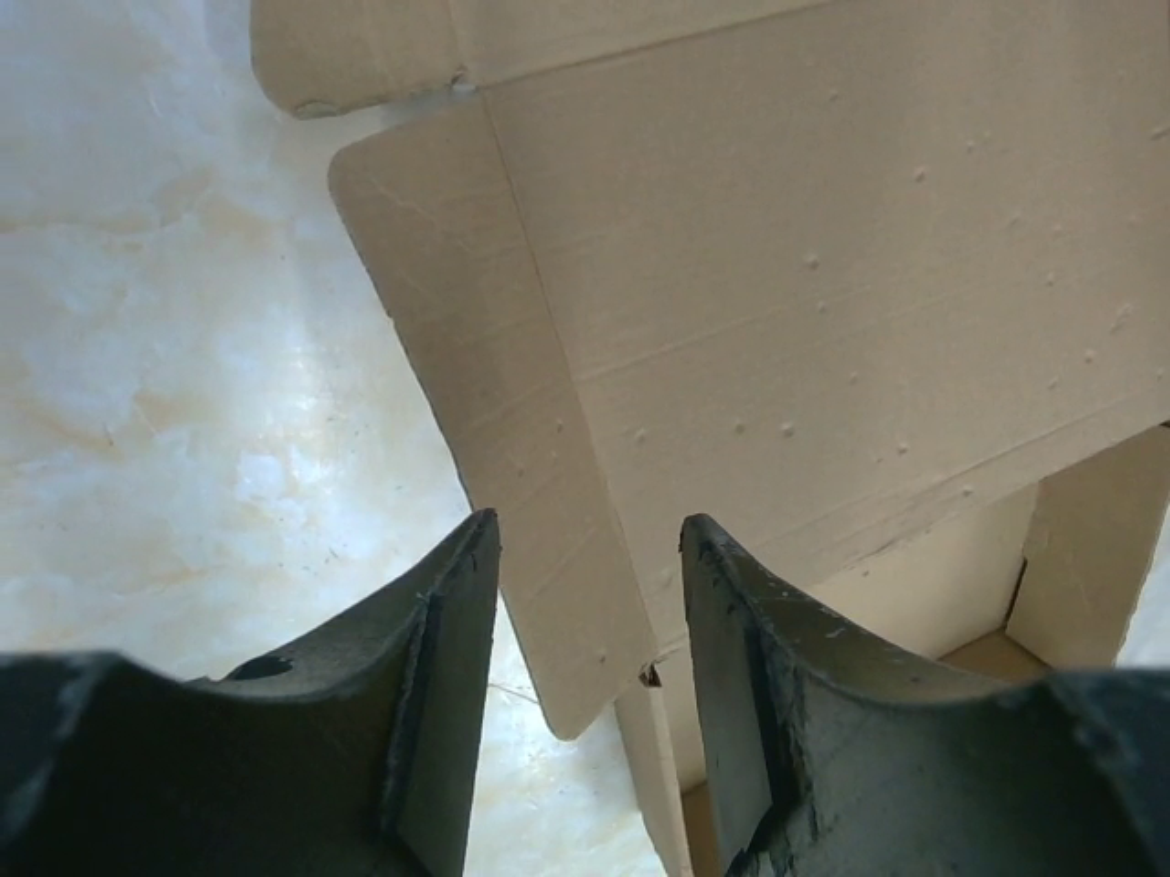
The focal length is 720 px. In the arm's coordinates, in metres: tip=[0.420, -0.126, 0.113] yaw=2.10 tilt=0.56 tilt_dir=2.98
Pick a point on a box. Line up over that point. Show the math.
Box: at (801, 273)
Where the gripper would land: (530, 436)
Offset right in the picture ~ 0.097 m
Offset up in the picture ~ 0.031 m
Picture right, in the arm's axes = (cos(yaw), sin(yaw)) = (cos(2.10), sin(2.10)) = (-0.505, 0.863)
Picture up, in the arm's axes = (-sin(yaw), cos(yaw)) = (-0.863, -0.505)
Move = offset right * picture right + offset up * picture up = 0.097 * (-0.505, 0.863) + 0.031 * (-0.863, -0.505) = (-0.076, 0.068) m
Target = tip + move = (0.420, -0.126) + (-0.076, 0.068) = (0.344, -0.058) m
Length of the move = sqrt((-0.076)**2 + 0.068**2) = 0.102 m
Already lined up (within 0.02 m)? 0.102 >= 0.02, so no
